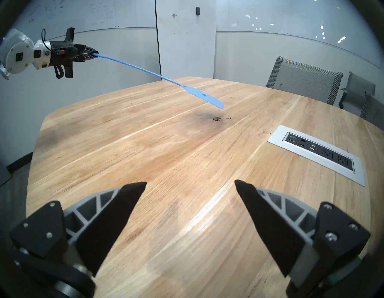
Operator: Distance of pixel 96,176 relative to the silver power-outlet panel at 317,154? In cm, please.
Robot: ~47.5 centimeters
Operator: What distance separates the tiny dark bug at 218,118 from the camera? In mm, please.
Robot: ~444 millimeters
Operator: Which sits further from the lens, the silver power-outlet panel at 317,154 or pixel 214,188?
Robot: the silver power-outlet panel at 317,154
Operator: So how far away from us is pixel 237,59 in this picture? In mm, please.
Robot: ~2442 millimeters
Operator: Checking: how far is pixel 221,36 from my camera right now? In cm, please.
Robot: ~242.0 centimeters
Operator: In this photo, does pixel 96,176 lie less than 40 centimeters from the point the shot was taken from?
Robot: yes
